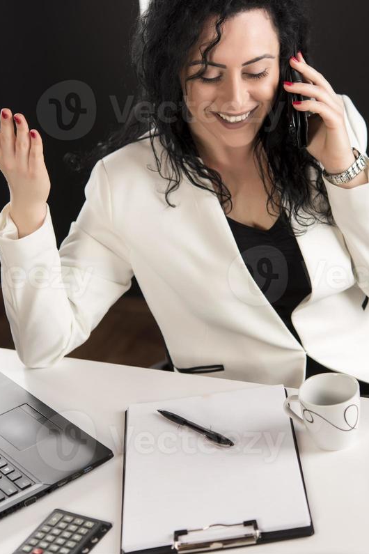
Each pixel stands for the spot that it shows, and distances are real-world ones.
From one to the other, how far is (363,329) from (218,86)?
0.55 metres

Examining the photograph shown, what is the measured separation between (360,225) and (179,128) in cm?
39

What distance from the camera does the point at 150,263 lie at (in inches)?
54.0

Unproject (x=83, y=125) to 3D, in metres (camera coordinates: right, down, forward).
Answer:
(-0.37, -0.56, 2.61)

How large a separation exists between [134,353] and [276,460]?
5.75 ft

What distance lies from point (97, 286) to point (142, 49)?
0.46 metres

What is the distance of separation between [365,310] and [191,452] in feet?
1.96

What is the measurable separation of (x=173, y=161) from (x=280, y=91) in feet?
0.78

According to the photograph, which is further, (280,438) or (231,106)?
(231,106)

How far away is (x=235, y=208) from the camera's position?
4.58ft

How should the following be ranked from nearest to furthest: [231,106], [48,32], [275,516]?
[275,516], [231,106], [48,32]

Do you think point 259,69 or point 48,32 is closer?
point 259,69

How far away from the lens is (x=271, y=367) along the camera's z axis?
4.37 ft

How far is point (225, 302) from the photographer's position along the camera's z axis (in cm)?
132

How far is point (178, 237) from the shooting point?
1341mm

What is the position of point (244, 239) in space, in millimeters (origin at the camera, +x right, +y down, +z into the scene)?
(115, -73, 1365)

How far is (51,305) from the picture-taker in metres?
1.26

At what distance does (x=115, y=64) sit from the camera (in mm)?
2436

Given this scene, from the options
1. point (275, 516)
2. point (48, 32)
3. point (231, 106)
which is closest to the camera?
point (275, 516)

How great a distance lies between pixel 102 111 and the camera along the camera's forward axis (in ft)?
8.42

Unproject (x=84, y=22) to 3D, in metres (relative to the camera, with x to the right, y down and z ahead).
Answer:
(-0.34, -0.86, 2.42)

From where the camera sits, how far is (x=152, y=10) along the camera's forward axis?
4.28 ft

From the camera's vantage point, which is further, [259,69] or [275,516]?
[259,69]
